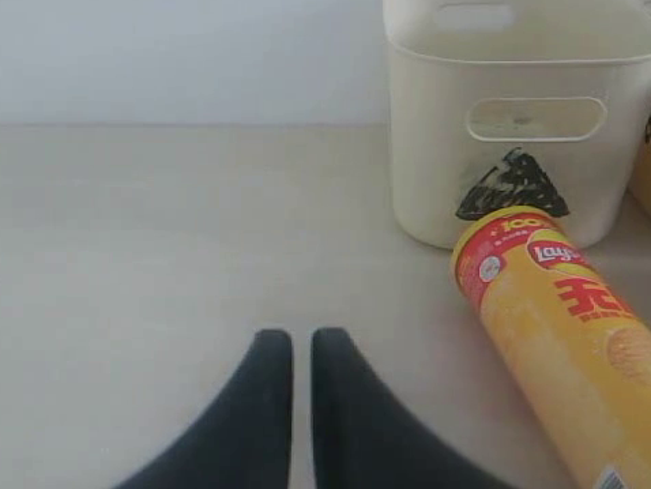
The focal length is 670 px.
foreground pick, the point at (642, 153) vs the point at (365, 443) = The point at (365, 443)
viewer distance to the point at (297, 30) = 0.62 meters
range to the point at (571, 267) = 0.35 meters
